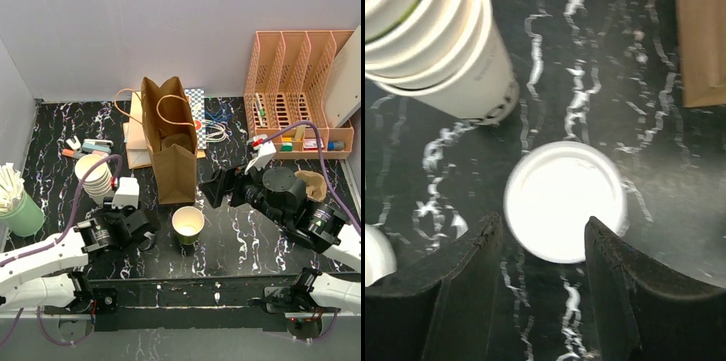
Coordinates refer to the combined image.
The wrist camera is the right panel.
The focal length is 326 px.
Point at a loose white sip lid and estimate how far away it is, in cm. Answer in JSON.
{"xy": [564, 201], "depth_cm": 25.9}
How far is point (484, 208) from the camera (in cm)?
29.0
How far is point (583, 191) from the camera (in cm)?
25.6
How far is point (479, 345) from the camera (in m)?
0.104
